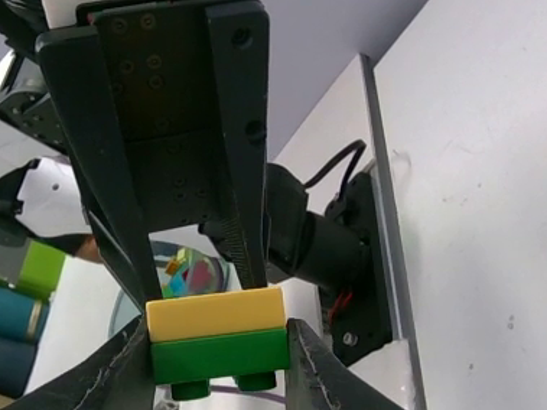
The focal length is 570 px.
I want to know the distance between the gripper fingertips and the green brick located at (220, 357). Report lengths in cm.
1.8 cm.

